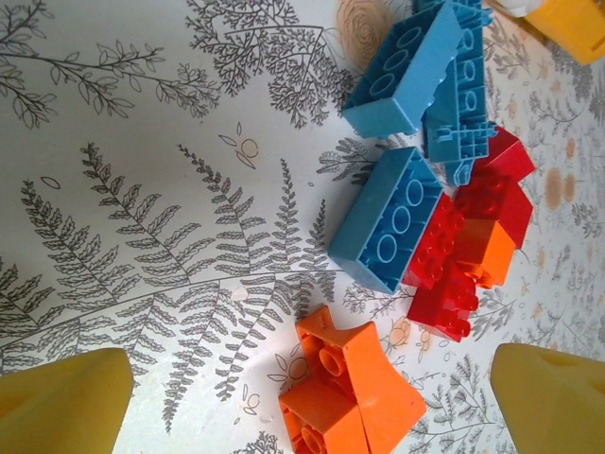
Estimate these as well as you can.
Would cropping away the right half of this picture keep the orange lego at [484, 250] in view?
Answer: no
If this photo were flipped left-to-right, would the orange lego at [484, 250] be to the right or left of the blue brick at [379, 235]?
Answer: left
